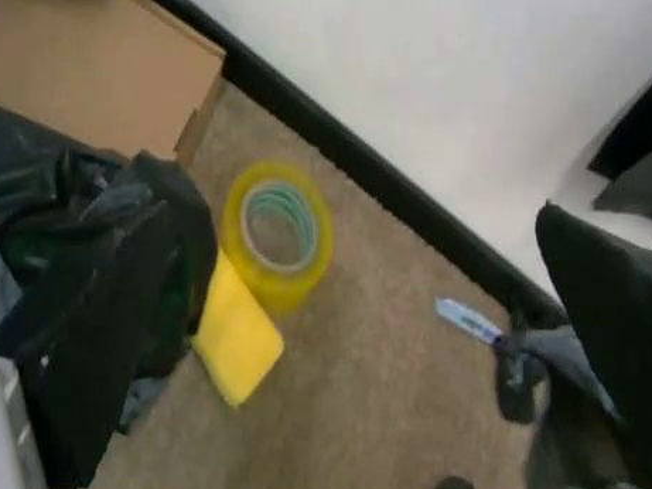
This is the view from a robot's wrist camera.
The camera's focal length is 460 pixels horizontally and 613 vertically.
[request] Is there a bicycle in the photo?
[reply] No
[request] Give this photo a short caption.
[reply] Items on the floor by a wall
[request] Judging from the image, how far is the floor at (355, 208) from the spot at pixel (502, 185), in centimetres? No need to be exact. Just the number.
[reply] 18
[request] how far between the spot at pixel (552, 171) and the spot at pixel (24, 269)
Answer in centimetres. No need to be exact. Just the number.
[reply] 48
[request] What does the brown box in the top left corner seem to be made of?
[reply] Cardboard
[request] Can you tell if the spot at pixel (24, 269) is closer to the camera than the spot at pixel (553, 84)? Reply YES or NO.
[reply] YES.
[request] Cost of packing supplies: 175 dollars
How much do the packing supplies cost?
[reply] The packing supplies cost 175 dollars.
